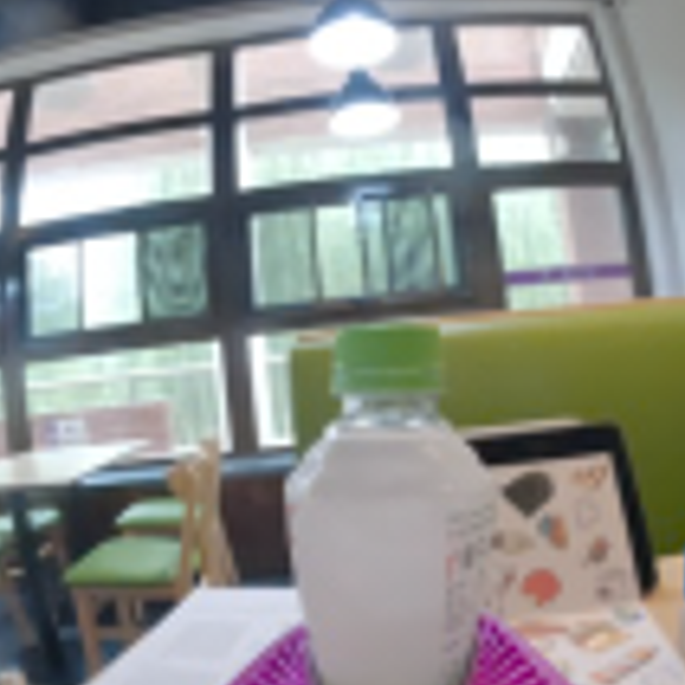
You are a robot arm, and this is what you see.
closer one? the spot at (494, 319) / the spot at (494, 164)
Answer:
The spot at (494, 319)
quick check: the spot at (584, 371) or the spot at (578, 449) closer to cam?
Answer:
The spot at (578, 449)
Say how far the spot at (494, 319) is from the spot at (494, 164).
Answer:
2.150 m
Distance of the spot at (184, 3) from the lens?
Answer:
2.753 m
